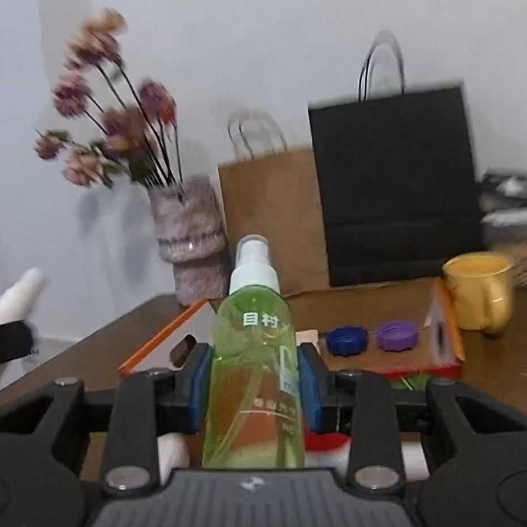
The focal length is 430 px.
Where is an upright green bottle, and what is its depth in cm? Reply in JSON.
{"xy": [254, 372], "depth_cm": 12.5}
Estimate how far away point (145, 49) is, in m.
0.830
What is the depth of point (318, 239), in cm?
71.0
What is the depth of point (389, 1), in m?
0.620
